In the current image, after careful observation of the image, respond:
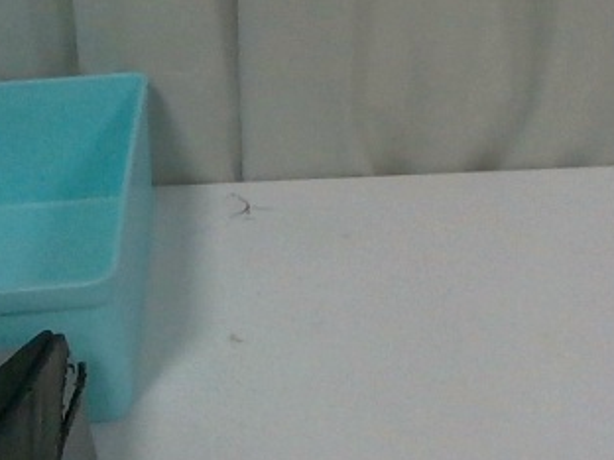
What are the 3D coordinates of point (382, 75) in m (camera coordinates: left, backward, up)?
(-0.056, -0.580, 0.116)

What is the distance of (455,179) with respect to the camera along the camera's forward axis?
62.5 centimetres

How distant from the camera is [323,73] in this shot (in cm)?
56.2

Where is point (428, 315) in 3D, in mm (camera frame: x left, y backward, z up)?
(-75, -499, -53)

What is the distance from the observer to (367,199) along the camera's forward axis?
60.2 cm

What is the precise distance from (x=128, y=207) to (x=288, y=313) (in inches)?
5.18

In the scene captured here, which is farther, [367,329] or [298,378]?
[367,329]

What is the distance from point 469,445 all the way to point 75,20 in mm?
367

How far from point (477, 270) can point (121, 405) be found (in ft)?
0.816

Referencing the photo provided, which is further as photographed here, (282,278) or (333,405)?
(282,278)

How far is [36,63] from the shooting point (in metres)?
0.547

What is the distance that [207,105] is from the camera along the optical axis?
0.582 metres

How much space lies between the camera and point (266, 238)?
562 mm

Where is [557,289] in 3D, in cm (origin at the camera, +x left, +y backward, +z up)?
(-16.3, -51.7, -3.8)

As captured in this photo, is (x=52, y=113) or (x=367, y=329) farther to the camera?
(x=52, y=113)

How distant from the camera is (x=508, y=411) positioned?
43.7 cm

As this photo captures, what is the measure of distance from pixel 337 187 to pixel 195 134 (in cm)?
11.8

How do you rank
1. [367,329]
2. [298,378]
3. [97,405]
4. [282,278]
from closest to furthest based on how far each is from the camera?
[97,405] < [298,378] < [367,329] < [282,278]

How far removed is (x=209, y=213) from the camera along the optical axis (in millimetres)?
588

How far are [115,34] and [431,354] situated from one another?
30.2 centimetres

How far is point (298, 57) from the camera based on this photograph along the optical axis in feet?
1.810

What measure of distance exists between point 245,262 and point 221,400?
4.79 inches

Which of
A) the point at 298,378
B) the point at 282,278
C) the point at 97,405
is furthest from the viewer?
the point at 282,278
